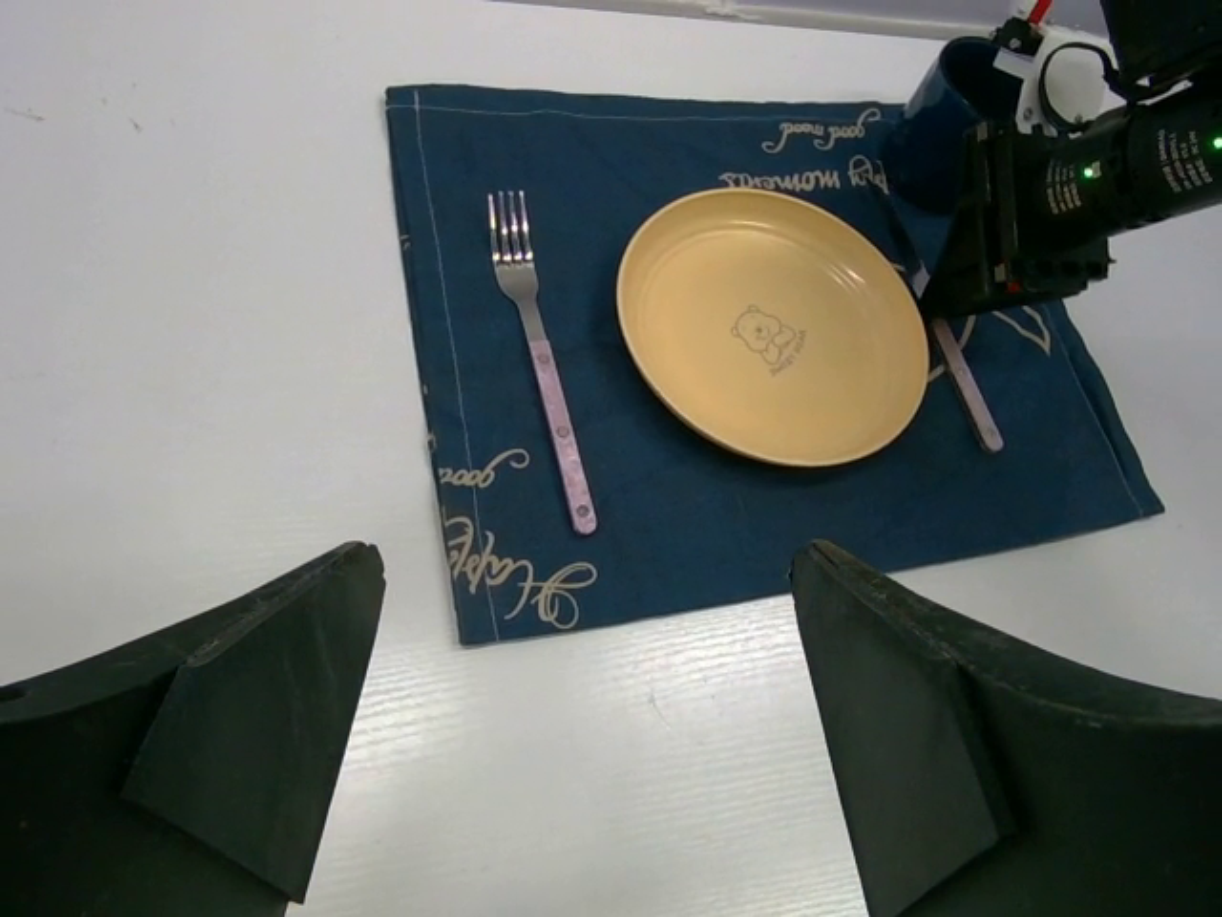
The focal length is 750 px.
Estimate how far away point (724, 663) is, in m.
0.385
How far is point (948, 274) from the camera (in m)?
0.466
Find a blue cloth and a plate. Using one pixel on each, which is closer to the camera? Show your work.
Blue cloth: at (701, 526), depth ≈ 41.1 cm
Plate: at (774, 329), depth ≈ 47.1 cm
Compare the depths: 41.1 < 47.1
Answer: blue cloth
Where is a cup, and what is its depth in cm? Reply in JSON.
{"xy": [965, 90], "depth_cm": 53.4}
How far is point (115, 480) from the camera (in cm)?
35.5
